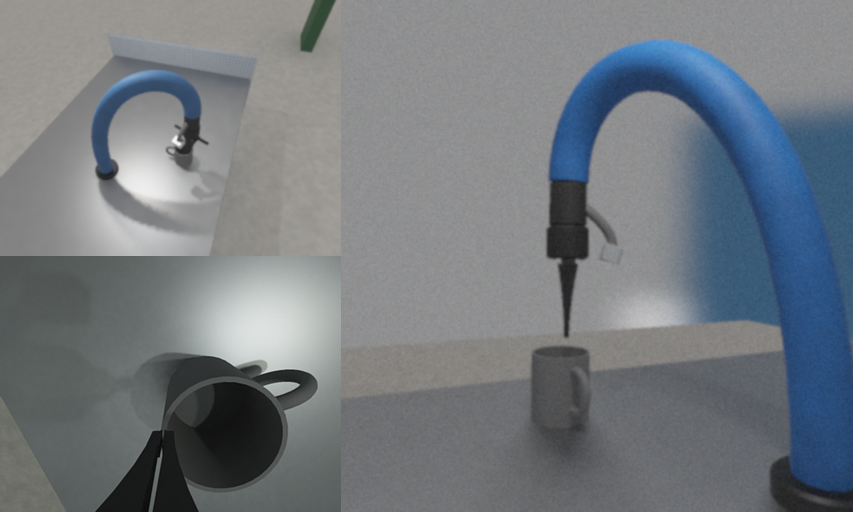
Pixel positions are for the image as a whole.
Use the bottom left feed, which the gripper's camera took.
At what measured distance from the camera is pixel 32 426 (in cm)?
21.7

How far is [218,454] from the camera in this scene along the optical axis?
0.165 metres

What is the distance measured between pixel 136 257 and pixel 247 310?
0.335ft

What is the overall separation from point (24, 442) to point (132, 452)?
1143 mm

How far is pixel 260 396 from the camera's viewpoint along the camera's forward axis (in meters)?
0.140

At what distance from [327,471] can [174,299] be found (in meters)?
0.236

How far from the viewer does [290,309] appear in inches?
7.08

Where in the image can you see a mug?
(230, 421)

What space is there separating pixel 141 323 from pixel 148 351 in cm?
2.5

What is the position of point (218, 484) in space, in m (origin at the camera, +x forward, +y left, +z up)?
(0.134, -0.030, -0.063)

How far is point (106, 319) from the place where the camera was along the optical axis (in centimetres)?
18.8

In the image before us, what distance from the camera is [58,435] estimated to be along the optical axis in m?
0.218

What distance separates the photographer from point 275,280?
0.572ft

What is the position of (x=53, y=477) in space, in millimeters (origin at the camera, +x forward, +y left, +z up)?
(231, 122, -97)

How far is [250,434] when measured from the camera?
0.163m
